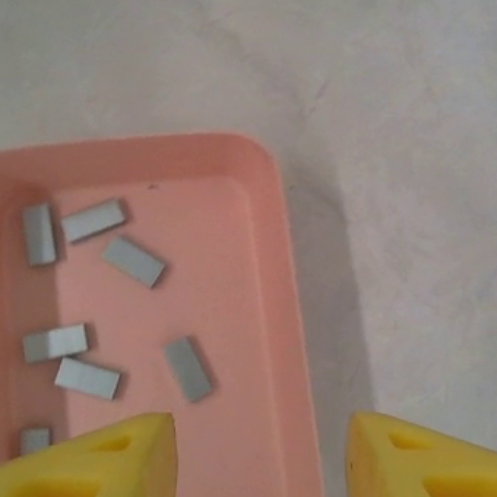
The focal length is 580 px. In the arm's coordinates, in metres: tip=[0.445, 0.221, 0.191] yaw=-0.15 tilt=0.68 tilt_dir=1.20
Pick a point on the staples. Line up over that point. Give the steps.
Staples: pixel (133, 260)
Spot straight below the gripper: (193, 385)
Gap right in the image: about -0.028 m
Gap up in the image: about 0.055 m
Image right, in the arm's axes = (cos(yaw), sin(yaw)) = (cos(-0.15), sin(-0.15)) = (0.989, -0.149)
Image up, in the arm's axes = (-sin(yaw), cos(yaw)) = (0.149, 0.989)
Move = gap right * image right + gap up * image up = -0.028 * (0.989, -0.149) + 0.055 * (0.149, 0.989) = (-0.019, 0.059) m
Goal = tip + move = (0.445, 0.221) + (-0.019, 0.059) = (0.426, 0.280) m
Distance to move = sqrt((-0.019)^2 + 0.059^2) = 0.062 m
Already lined up (within 0.02 m)? 0.062 >= 0.02, so no
